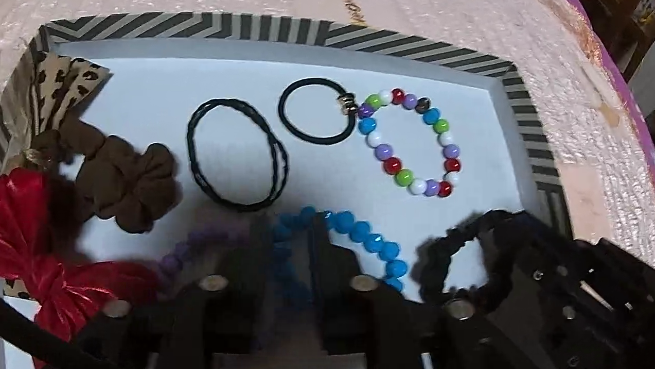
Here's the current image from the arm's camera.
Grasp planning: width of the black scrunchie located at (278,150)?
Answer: 48 millimetres wide.
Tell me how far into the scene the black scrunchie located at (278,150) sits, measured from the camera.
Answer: It's roughly 166 millimetres from the lens.
